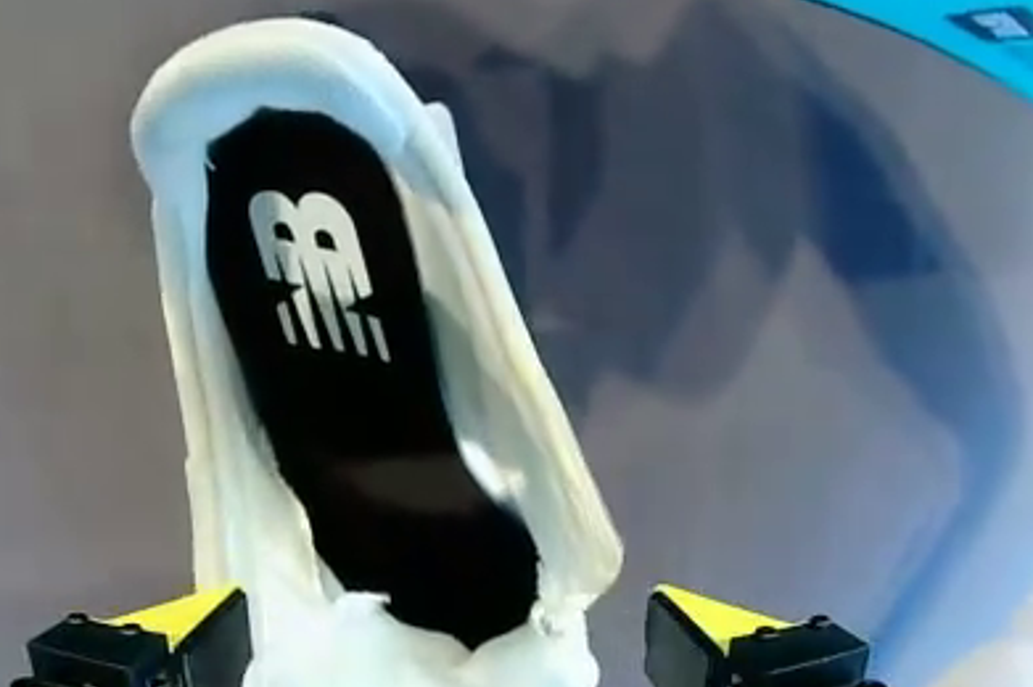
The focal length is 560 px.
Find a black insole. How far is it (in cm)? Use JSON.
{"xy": [313, 257], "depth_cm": 15.1}
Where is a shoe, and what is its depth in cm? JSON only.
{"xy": [371, 416], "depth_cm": 17.2}
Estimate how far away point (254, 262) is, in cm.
14.8
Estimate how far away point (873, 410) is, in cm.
25.3
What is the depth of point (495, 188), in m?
0.191
